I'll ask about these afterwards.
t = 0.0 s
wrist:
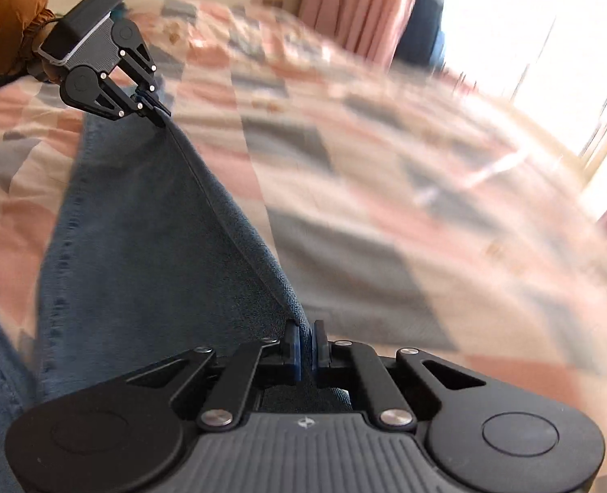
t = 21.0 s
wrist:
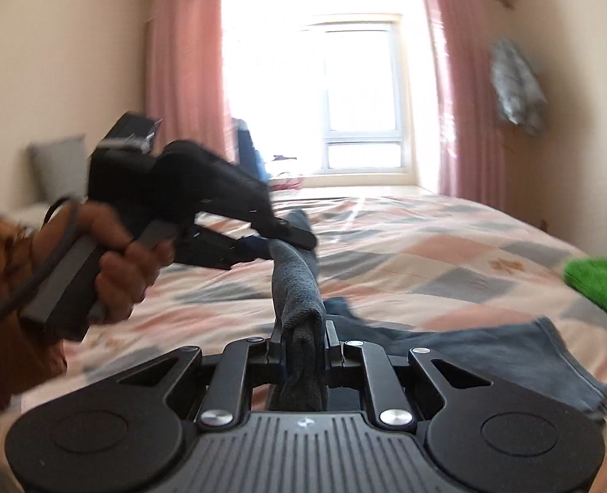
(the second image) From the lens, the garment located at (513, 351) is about 24.6 centimeters away.
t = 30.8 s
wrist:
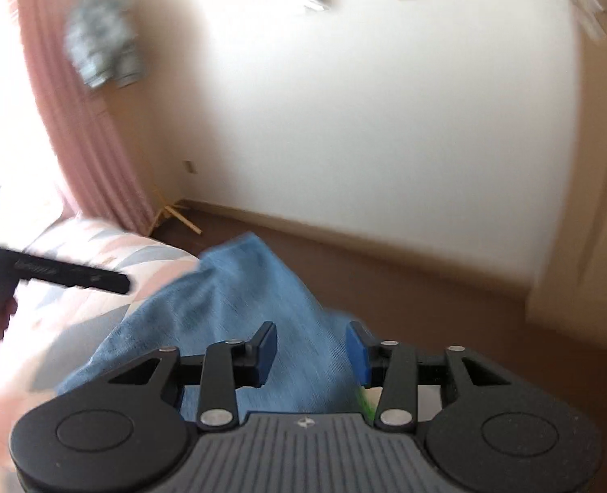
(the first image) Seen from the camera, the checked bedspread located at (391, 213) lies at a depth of 37.5 centimeters.
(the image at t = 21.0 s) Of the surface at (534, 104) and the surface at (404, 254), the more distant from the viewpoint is the surface at (534, 104).
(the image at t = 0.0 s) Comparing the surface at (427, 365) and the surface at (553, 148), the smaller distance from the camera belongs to the surface at (427, 365).
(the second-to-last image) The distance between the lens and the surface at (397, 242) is 67.3 centimeters.
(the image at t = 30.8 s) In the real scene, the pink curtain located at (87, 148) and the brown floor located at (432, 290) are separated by 182.8 centimeters, point to point.
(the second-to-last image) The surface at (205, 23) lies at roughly 173.8 centimeters from the camera.
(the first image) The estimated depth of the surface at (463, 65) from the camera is 155.0 centimeters.
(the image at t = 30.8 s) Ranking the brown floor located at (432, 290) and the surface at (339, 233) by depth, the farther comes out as the surface at (339, 233).
